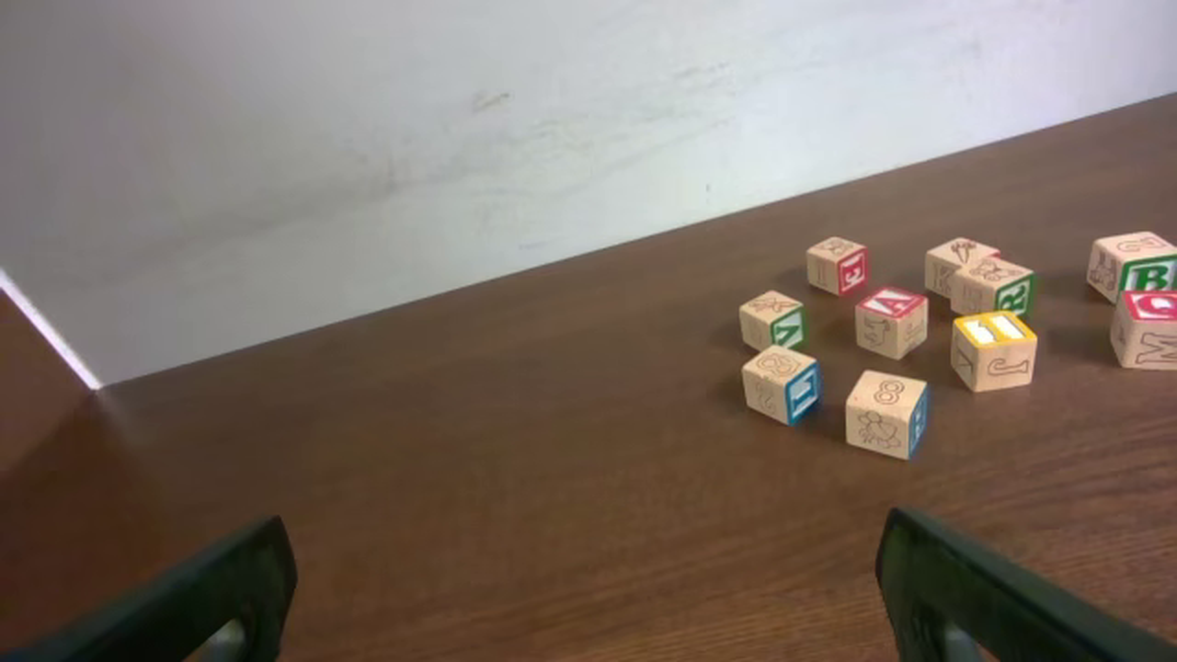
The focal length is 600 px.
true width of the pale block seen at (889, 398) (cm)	3.9
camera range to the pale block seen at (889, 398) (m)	0.298
